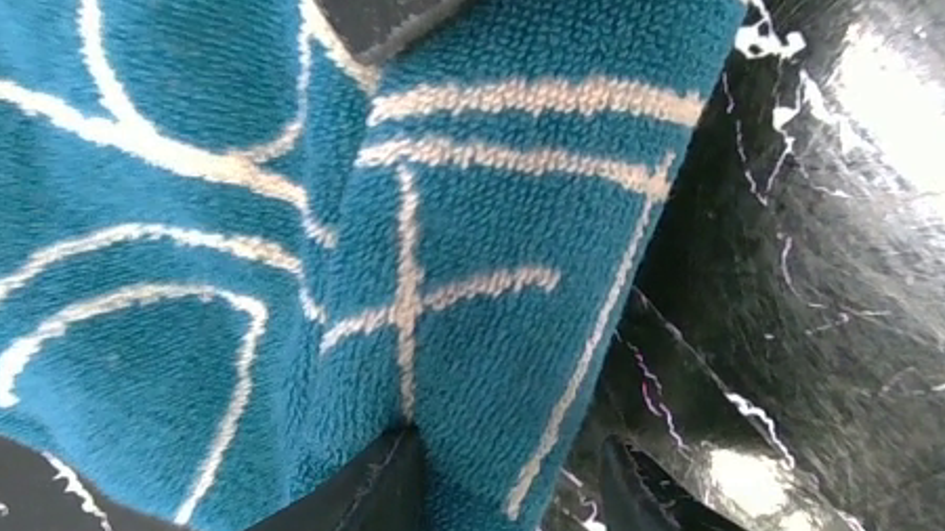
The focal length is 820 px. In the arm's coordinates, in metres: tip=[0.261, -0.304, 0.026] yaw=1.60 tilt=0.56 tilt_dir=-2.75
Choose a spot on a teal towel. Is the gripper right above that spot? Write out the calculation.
Teal towel: pixel (158, 219)
Going straight down, the gripper lands at: (509, 457)
Gap right in the image ≈ -0.061 m
Gap up in the image ≈ 0.042 m
Image right, in the arm's axes = (cos(yaw), sin(yaw)) = (cos(1.60), sin(1.60)) = (-0.029, 1.000)
Image up, in the arm's axes = (-sin(yaw), cos(yaw)) = (-1.000, -0.029)
Move = gap right · image right + gap up · image up = -0.061 · (-0.029, 1.000) + 0.042 · (-1.000, -0.029) = (-0.040, -0.062) m
New position = tip + move = (0.261, -0.304) + (-0.040, -0.062) = (0.221, -0.366) m
Length of the move = √((-0.040)² + (-0.062)²) = 0.074 m
Lined up (within 0.02 m)? 0.074 ≥ 0.02, so no
